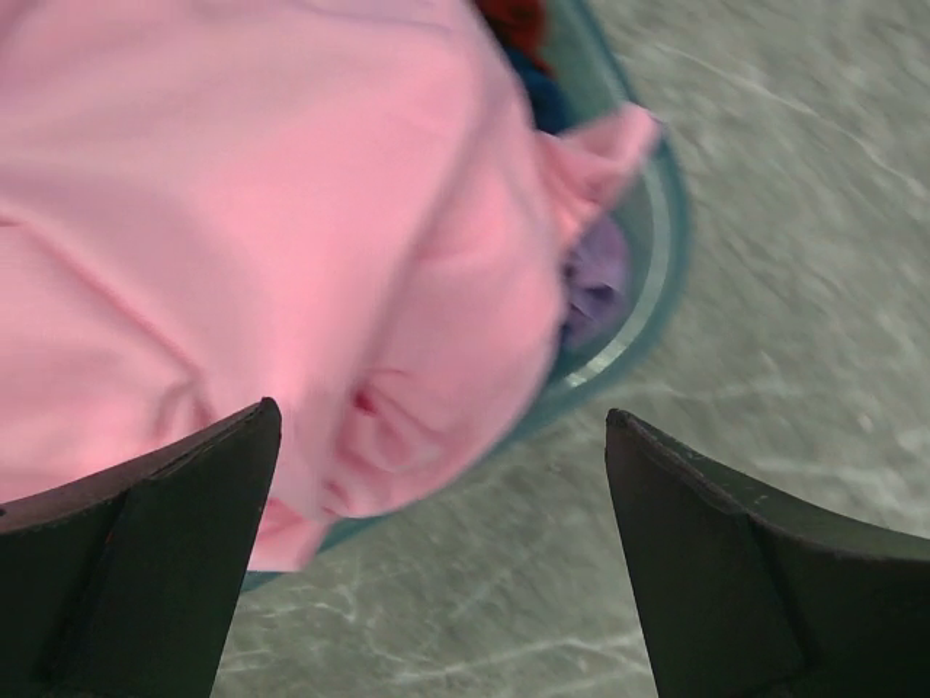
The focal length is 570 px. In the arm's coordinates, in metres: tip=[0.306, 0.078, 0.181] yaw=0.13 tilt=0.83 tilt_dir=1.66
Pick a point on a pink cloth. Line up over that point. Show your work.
Pink cloth: at (295, 202)
Going straight down, the gripper lands at: (440, 394)
Error right in the image ≈ -0.045 m
Error up in the image ≈ 0.060 m
Image right, in the arm's axes = (cos(yaw), sin(yaw)) = (cos(0.13), sin(0.13)) = (0.992, 0.130)
Image up, in the arm's axes = (-sin(yaw), cos(yaw)) = (-0.130, 0.992)
Move = error right × image right + error up × image up = -0.045 × (0.992, 0.130) + 0.060 × (-0.130, 0.992) = (-0.052, 0.054) m
Goal = tip + move = (0.306, 0.078) + (-0.052, 0.054) = (0.254, 0.132) m
Distance to move = √((-0.052)² + 0.054²) = 0.075 m
Lined up before moving (within 0.02 m)? 0.075 ≥ 0.02, so no
